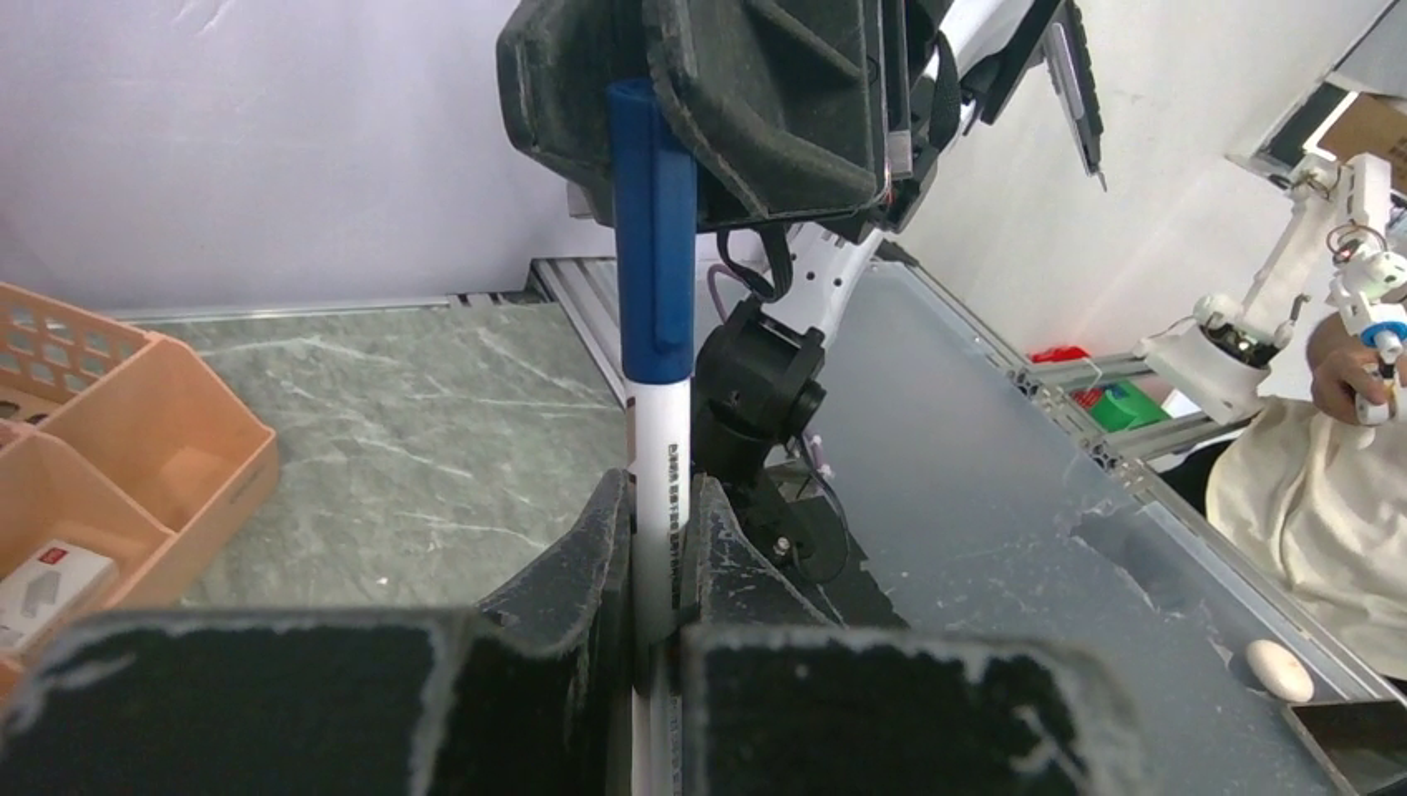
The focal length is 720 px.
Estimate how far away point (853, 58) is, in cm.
13.6
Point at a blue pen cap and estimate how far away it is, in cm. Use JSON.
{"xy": [652, 161], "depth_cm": 9.1}
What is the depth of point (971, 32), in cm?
35.0
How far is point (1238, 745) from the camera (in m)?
0.543
